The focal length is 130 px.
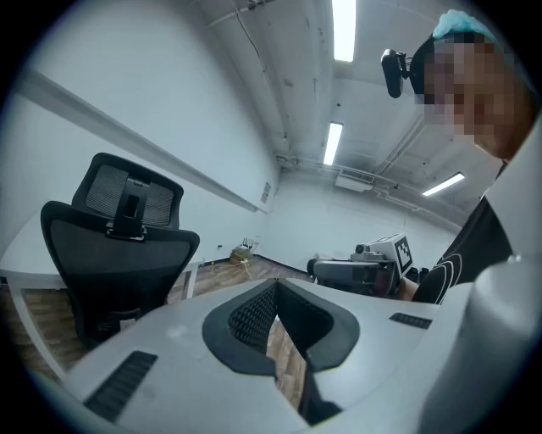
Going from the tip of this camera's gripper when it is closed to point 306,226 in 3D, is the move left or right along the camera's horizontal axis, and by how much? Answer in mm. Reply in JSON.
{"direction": "right", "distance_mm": 972}

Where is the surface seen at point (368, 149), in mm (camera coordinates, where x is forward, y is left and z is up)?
(2315, -2182, 1519)

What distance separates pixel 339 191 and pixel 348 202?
41.5 centimetres

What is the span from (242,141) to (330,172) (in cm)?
264.8

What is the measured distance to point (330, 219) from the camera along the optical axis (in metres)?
3.542

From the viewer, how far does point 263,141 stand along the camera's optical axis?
2.554 meters

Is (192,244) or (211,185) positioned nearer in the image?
(192,244)

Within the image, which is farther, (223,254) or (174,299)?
(223,254)

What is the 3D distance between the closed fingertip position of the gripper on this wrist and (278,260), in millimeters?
3845

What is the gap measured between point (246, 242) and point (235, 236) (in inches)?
22.10

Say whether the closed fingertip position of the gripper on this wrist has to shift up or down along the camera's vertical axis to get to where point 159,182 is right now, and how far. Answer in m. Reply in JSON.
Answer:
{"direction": "up", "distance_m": 0.146}

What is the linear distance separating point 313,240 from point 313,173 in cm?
206.7

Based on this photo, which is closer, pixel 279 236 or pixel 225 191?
pixel 225 191

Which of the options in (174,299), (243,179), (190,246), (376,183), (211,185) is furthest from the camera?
(376,183)

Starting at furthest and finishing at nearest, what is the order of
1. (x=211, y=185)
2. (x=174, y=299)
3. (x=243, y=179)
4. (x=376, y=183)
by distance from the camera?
1. (x=376, y=183)
2. (x=243, y=179)
3. (x=211, y=185)
4. (x=174, y=299)

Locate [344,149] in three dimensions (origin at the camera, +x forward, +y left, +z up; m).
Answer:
(2.651, -1.721, 1.610)

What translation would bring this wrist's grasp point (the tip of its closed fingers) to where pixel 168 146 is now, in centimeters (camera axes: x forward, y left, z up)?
(81.1, 100.1, 71.8)

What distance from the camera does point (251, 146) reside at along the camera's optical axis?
2.201m

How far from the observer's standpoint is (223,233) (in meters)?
2.301

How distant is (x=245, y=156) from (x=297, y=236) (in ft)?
8.550

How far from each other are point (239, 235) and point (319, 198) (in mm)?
2539

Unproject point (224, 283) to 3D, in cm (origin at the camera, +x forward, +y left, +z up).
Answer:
(181.3, 75.8, -106.4)

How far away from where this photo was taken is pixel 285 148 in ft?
9.689

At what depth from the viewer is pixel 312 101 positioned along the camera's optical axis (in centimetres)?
169.6

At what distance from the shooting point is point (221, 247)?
7.766 feet

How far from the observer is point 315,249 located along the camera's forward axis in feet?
11.545

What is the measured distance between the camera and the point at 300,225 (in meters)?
3.735
